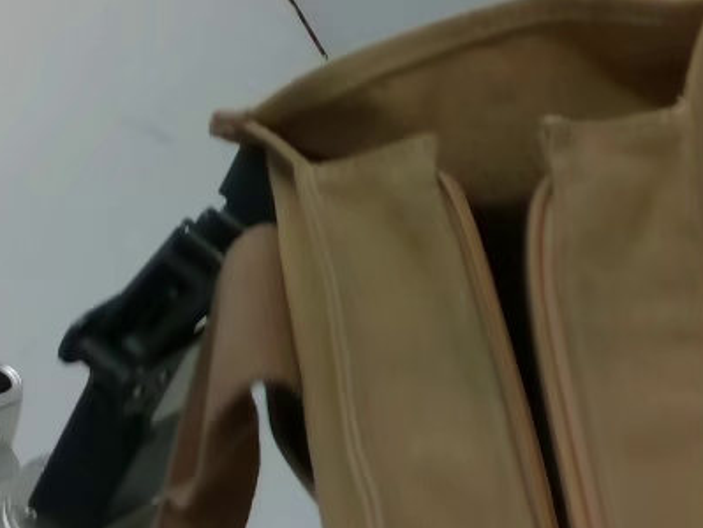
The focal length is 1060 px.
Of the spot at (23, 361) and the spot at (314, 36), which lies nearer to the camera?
spot at (23, 361)
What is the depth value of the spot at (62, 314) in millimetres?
794
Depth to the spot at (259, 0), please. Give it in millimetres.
908
